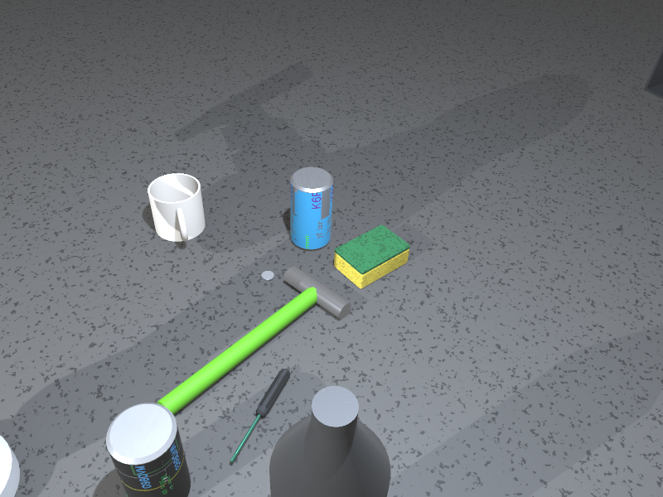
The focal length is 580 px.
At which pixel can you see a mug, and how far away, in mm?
(178, 211), 892 mm

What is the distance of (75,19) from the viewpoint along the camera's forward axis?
5.324ft

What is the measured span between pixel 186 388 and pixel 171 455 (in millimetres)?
152

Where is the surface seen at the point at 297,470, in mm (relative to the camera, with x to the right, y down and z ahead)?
(-22, 149, 386)

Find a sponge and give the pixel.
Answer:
[371,256]

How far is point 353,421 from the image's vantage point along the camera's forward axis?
0.361 m

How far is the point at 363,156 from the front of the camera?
1156 mm

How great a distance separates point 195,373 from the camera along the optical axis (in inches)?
28.74

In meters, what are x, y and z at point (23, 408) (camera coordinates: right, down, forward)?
(-0.375, 0.195, 0.704)

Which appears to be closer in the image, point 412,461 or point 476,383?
point 412,461

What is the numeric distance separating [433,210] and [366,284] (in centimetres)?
23.5

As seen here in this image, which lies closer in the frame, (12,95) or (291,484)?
(291,484)

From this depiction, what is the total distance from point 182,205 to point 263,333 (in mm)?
260

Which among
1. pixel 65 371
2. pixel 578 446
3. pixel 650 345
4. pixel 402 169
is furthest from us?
pixel 402 169

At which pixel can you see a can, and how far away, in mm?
(311, 207), 879 mm

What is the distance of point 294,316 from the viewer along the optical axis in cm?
81.2

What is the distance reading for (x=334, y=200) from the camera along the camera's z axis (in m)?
1.044

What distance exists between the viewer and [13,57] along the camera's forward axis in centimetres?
142.6

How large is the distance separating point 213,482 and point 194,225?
42.8 cm

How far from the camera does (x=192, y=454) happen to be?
66.9 cm
